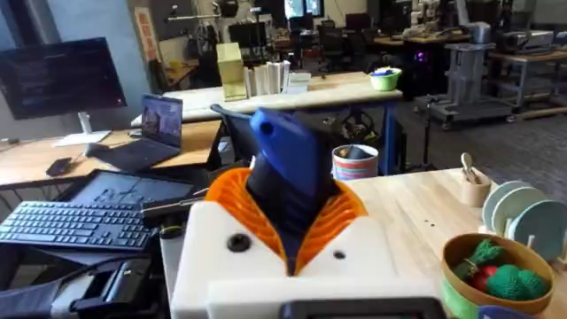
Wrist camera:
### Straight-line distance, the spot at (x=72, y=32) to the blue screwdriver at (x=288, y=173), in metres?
around 3.09 metres

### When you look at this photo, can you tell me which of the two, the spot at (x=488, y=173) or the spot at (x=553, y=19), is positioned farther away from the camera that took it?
the spot at (x=553, y=19)

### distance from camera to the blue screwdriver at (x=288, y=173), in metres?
around 0.17 metres

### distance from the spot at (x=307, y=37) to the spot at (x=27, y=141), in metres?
around 4.56 metres

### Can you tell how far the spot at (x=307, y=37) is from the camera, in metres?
around 5.54 metres

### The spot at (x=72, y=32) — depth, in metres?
around 2.56 metres

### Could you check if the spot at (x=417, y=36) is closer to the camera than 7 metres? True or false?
true

